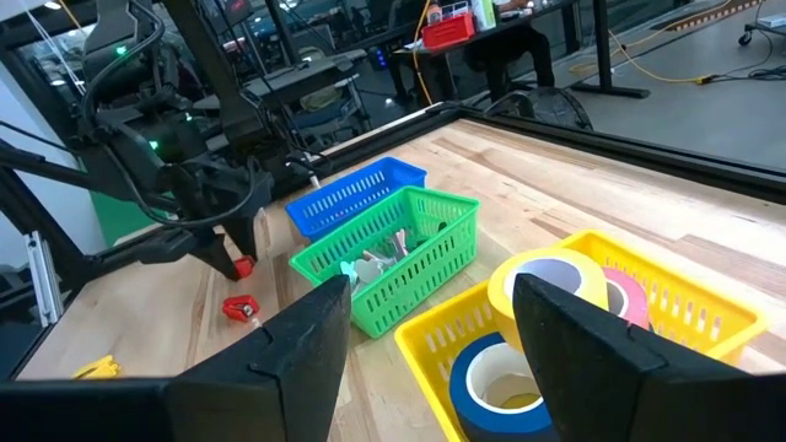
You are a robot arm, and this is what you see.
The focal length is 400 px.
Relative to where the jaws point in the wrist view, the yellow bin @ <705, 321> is 6 cm down.
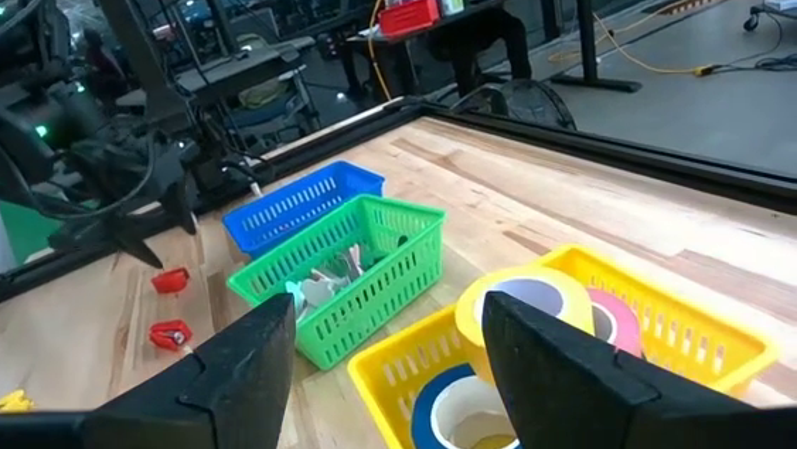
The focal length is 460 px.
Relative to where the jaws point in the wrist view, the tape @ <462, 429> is 11 cm down.
